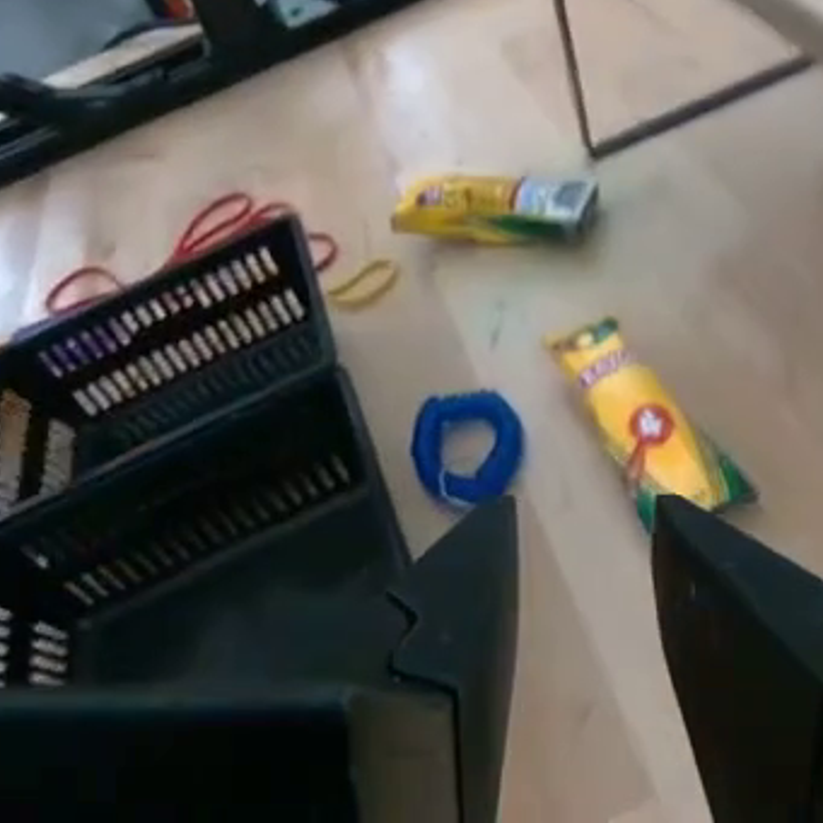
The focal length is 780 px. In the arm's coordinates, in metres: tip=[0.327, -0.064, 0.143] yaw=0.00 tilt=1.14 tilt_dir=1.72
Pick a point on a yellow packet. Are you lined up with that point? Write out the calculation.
Yellow packet: at (672, 459)
Going straight down, the gripper lands at: (699, 810)
Error right in the picture ≈ 0.010 m (measured parallel to the ground, though from here the point appears left of the landing spot)
Error up in the picture ≈ 0.098 m
Picture right, in the arm's axes = (cos(yaw), sin(yaw)) = (cos(0.00), sin(0.00)) = (1.000, 0.000)
Picture up, in the arm's axes = (-sin(yaw), cos(yaw)) = (0.000, 1.000)
Move = error right × picture right + error up × picture up = 0.010 × (1.000, 0.000) + 0.098 × (0.000, 1.000) = (0.010, 0.098) m
Target = tip + move = (0.327, -0.064) + (0.010, 0.098) = (0.337, 0.034) m
Length of the move = √(0.010² + 0.098²) = 0.099 m
Lined up (within 0.02 m)? 0.099 ≥ 0.02, so no
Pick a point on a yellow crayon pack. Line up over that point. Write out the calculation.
Yellow crayon pack: at (505, 211)
Going straight down, the gripper lands at: (699, 810)
Error right in the picture ≈ -0.045 m
Error up in the picture ≈ 0.247 m
Picture right, in the arm's axes = (cos(yaw), sin(yaw)) = (cos(0.00), sin(0.00)) = (1.000, 0.000)
Picture up, in the arm's axes = (-sin(yaw), cos(yaw)) = (0.000, 1.000)
Move = error right × picture right + error up × picture up = -0.045 × (1.000, 0.000) + 0.247 × (0.000, 1.000) = (-0.045, 0.247) m
Target = tip + move = (0.327, -0.064) + (-0.045, 0.247) = (0.282, 0.183) m
Length of the move = √((-0.045)² + 0.247²) = 0.251 m
Lined up already (within 0.02 m)? 0.251 ≥ 0.02, so no
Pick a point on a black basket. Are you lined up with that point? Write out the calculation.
Black basket: at (167, 353)
Going straight down, the gripper lands at: (699, 810)
Error right in the picture ≈ -0.213 m
Error up in the picture ≈ 0.204 m
Picture right, in the arm's axes = (cos(yaw), sin(yaw)) = (cos(0.00), sin(0.00)) = (1.000, 0.000)
Picture up, in the arm's axes = (-sin(yaw), cos(yaw)) = (0.000, 1.000)
Move = error right × picture right + error up × picture up = -0.213 × (1.000, 0.000) + 0.204 × (0.000, 1.000) = (-0.213, 0.204) m
Target = tip + move = (0.327, -0.064) + (-0.213, 0.204) = (0.114, 0.140) m
Length of the move = √((-0.213)² + 0.204²) = 0.295 m
Lined up (within 0.02 m)? 0.295 ≥ 0.02, so no
